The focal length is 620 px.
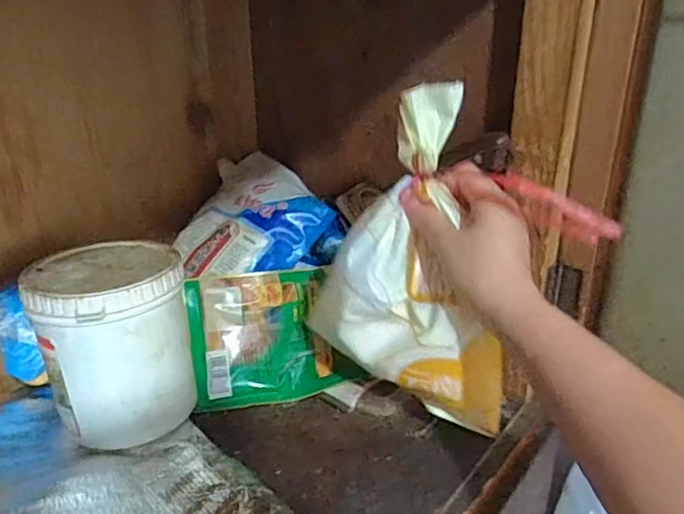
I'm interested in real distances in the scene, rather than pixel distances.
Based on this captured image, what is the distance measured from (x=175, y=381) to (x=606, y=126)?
37.5 centimetres

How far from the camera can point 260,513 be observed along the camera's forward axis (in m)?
0.406

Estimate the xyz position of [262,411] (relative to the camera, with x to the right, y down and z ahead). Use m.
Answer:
(-0.068, 0.133, 0.529)

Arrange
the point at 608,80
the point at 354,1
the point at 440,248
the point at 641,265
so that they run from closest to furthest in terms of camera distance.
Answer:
the point at 440,248 → the point at 608,80 → the point at 641,265 → the point at 354,1

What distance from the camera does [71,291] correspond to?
0.427 metres

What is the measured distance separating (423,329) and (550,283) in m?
0.151

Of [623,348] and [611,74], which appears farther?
[623,348]

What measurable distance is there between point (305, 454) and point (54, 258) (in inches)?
9.86

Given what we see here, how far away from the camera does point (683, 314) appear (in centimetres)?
46.9

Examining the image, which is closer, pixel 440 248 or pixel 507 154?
pixel 440 248

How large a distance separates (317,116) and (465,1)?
0.181m

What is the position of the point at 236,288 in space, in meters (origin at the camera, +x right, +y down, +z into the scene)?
(-0.096, 0.028, 0.557)

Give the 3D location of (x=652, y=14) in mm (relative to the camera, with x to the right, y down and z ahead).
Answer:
(204, -159, 404)

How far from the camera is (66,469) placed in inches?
17.61

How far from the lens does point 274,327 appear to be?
55.8cm

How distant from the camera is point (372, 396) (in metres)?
0.520

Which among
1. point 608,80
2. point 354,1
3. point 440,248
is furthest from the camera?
point 354,1

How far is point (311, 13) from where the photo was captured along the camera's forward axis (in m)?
0.569

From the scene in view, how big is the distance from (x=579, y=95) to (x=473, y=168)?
0.117 meters

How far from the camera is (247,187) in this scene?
619 mm

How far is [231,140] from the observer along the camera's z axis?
0.661m

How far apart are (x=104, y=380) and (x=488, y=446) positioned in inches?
11.43

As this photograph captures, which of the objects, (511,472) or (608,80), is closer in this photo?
(608,80)
